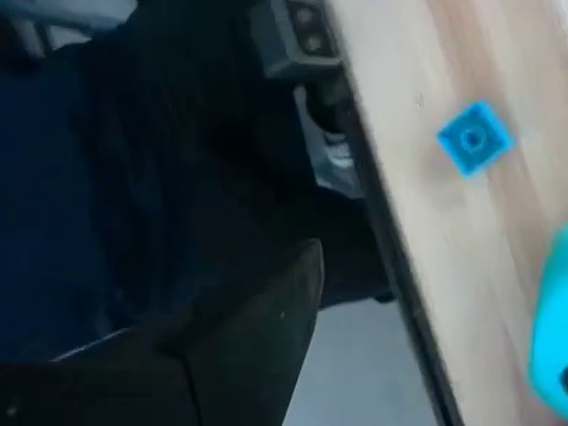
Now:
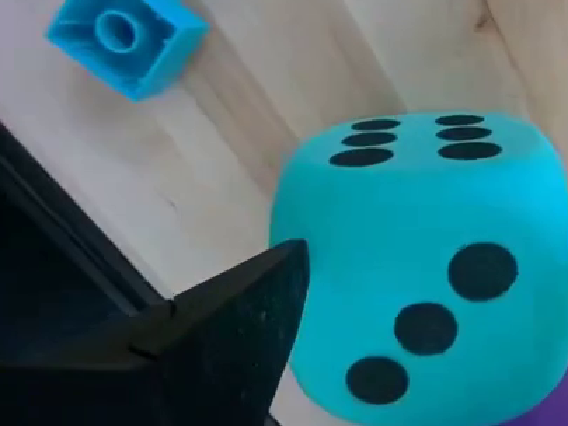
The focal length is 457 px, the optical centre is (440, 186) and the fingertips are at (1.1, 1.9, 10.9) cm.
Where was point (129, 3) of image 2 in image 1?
[482, 127]
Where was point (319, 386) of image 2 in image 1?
[543, 370]
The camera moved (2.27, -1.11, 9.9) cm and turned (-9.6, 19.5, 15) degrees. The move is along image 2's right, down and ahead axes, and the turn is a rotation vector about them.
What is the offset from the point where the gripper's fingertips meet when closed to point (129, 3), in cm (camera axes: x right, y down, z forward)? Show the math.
In image 1: (482, 127)
Lens distortion: small
With the camera's turn undone = (482, 127) rotated by (9.6, -19.5, -15) degrees = (295, 55)
Disparity in x = 295 − 129 = 166 px
Pixels from centre = 295 − 440 = -145 px
Depth = (focal length × move right − pixels from centre × move ahead) / disparity = (457 × 2.27 − (-145) × 9.9) / 166 = (1037.39 − (-1435.5)) / 166 = 2472.89 / 166 = 14.9 cm
Right of the camera ≈ -10.3 cm
Down from the camera ≈ -6.1 cm
From the fingertips = (right, down, depth) − fingertips = (-10.3, -6.1, 14.9) − (1.1, 1.9, 10.9) = (-11.4, -8.0, 4.0) cm
If I closed now, would that point be between the fingertips? no
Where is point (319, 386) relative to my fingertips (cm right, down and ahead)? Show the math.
In image 1: (543, 370)
Lens distortion: small
With the camera's turn undone = (543, 370) rotated by (9.6, -19.5, -15) degrees = (417, 272)
Disparity in y = 272 − 386 = -114 px
Pixels from centre = 272 − 186 = 86 px
Depth = (focal length × move down − pixels from centre × move ahead) / disparity = (457 × (-1.11) − 86 × 9.9) / (-114) = (-507.27 − 851.4) / (-114) = -1358.67 / (-114) = 11.9 cm
Right of the camera = (x − centre x) × depth / focal length = (319 − 440) × 11.9 / 457 = -3.2 cm
Down from the camera = (y − centre y) × depth / focal length = (386 − 186) × 11.9 / 457 = 5.2 cm
From the fingertips = (right, down, depth) − fingertips = (-3.2, 5.2, 11.9) − (1.1, 1.9, 10.9) = (-4.3, 3.3, 1.0) cm
If I closed now, would that point be between the fingertips? no
